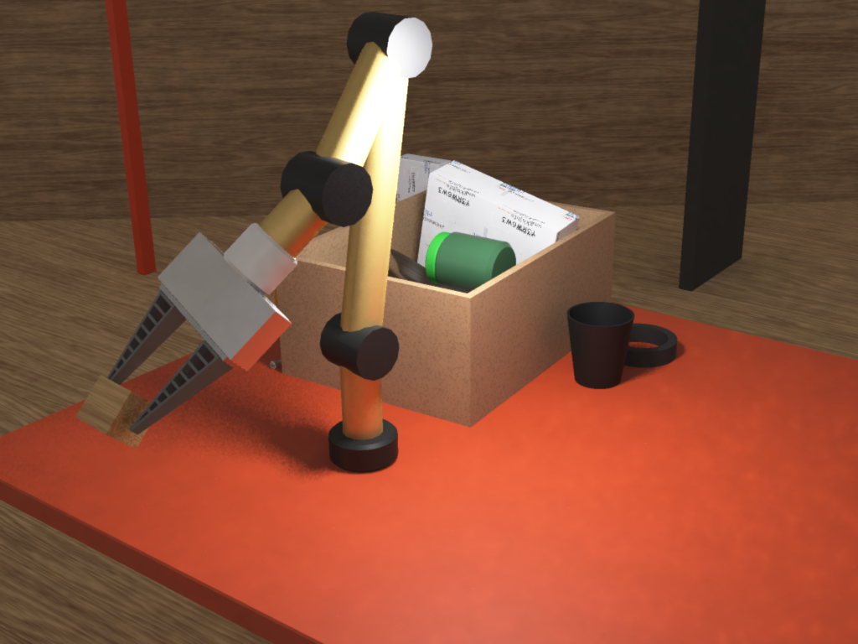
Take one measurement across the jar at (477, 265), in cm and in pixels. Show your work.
Actual size ≈ 10.6 cm
Edges: (427, 255), (505, 271)
Apparent size = √((505 − 427)² + (271 − 255)²) = 80 px
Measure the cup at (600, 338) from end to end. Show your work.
Actual size ≈ 11.9 cm
Edges: (600, 302), (600, 388)
Apparent size = 388 − 302 = 86 px
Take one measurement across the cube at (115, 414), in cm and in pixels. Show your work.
Actual size ≈ 4.5 cm
Edges: (105, 434), (129, 390)
Apparent size = √((129 − 105)² + (434 − 390)²) = 50 px
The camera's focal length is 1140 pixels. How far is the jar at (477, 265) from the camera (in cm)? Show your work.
Distance = focal length × actual size ÷ apparent size = 1140 × 10.6 ÷ 80 = 151.1 cm
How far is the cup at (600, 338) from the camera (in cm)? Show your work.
Distance = focal length × actual size ÷ apparent size = 1140 × 11.9 ÷ 86 = 157.7 cm
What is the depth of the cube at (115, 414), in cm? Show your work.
Distance = focal length × actual size ÷ apparent size = 1140 × 4.5 ÷ 50 = 102.6 cm
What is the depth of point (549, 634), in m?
1.025
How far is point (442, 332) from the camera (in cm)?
137.1
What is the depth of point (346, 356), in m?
1.248
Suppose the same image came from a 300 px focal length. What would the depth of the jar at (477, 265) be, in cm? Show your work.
Distance = focal length × actual size ÷ apparent size = 300 × 10.6 ÷ 80 = 39.8 cm
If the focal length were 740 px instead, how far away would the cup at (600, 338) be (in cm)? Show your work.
Distance = focal length × actual size ÷ apparent size = 740 × 11.9 ÷ 86 = 102.4 cm
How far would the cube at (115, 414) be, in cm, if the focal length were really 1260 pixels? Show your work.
Distance = focal length × actual size ÷ apparent size = 1260 × 4.5 ÷ 50 = 113.4 cm
